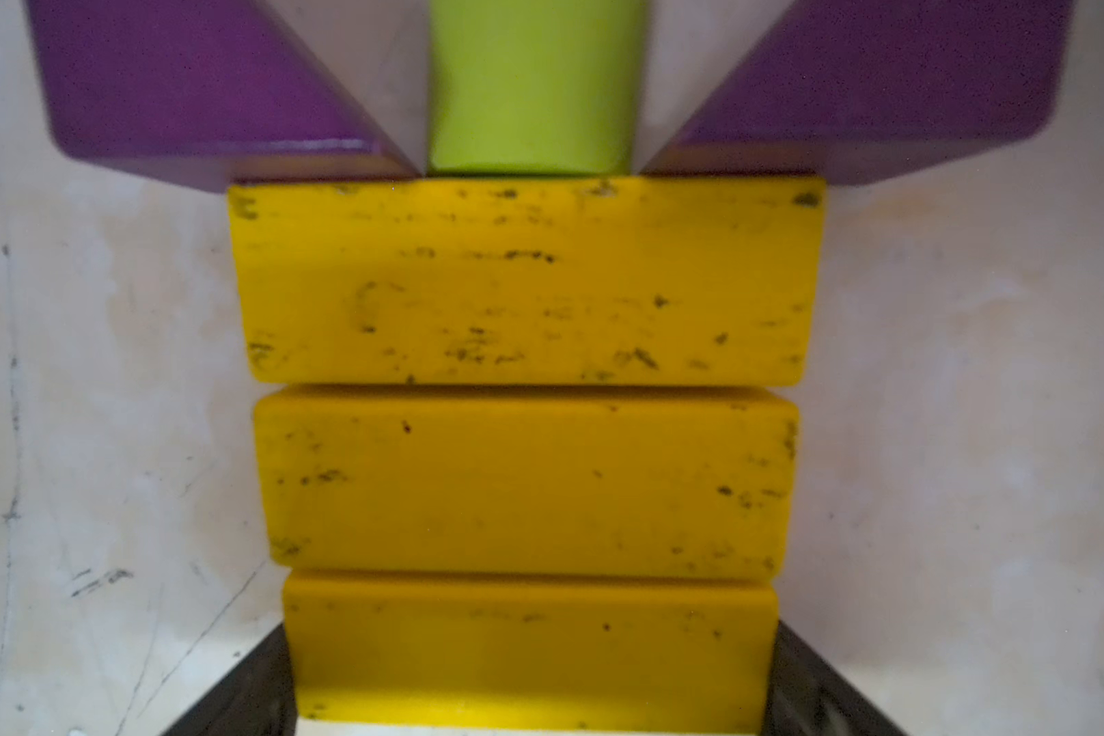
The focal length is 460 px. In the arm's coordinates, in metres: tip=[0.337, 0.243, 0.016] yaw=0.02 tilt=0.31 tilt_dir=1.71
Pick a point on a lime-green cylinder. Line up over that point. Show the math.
Lime-green cylinder: at (533, 78)
Going straight down, the gripper lands at: (511, 655)
Error right in the image ~ 0.003 m
Error up in the image ~ 0.095 m
Image right, in the arm's axes = (cos(yaw), sin(yaw)) = (cos(0.02), sin(0.02)) = (1.000, 0.020)
Image up, in the arm's axes = (-sin(yaw), cos(yaw)) = (-0.020, 1.000)
Move = error right * image right + error up * image up = 0.003 * (1.000, 0.020) + 0.095 * (-0.020, 1.000) = (0.001, 0.095) m
Target = tip + move = (0.337, 0.243) + (0.001, 0.095) = (0.338, 0.338) m
Distance to move = sqrt(0.001**2 + 0.095**2) = 0.095 m
Lined up before the move (within 0.02 m)? 0.095 >= 0.02, so no
